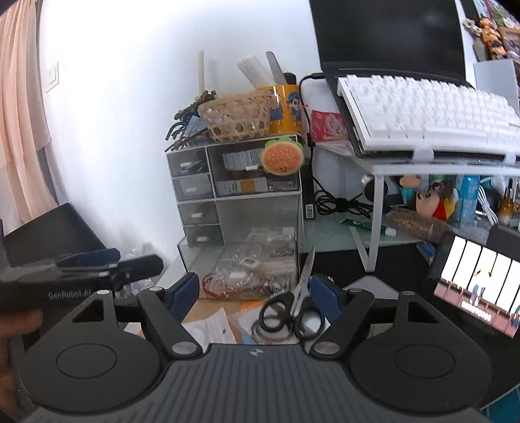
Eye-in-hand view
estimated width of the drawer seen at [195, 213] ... 40 mm
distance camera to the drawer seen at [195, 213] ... 425 mm
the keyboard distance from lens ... 232 mm
